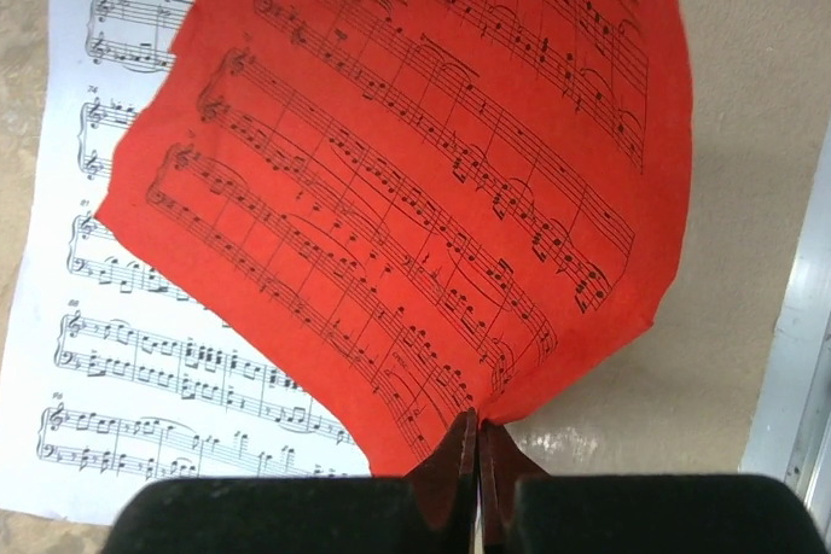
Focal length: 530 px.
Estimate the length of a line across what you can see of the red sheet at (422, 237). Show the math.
Real size ≈ 21.8 cm
Edges: (117, 237), (681, 237)
Size in pixels = 681 - 117 = 564 px
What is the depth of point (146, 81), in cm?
20.3
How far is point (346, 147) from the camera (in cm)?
18.5
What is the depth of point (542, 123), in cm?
17.0
